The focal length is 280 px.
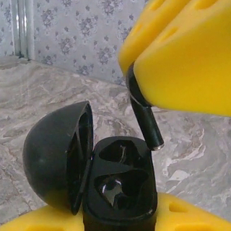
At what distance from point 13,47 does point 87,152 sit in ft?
2.556

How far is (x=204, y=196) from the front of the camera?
16.10 inches

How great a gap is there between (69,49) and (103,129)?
0.344 metres

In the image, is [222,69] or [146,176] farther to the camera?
[146,176]

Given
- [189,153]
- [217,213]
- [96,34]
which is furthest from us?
[96,34]

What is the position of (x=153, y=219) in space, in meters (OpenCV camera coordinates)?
(0.009, 0.026, 0.070)

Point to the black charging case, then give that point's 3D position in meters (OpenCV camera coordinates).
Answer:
[120, 210], at (0.001, 0.024, 0.071)

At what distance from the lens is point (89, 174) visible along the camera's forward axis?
3.34 inches

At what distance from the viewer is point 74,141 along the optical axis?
3.00 inches

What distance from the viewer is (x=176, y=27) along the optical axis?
72mm

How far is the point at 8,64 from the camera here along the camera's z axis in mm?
698

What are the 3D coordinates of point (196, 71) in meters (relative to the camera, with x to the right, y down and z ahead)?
(0.020, -0.011, 0.069)

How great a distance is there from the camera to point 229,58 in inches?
2.49

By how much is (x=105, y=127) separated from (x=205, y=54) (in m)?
0.460

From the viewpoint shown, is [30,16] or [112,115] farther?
[30,16]

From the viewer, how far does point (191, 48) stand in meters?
0.066

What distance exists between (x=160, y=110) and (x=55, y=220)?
538mm

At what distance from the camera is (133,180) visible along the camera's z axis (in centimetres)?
8.6
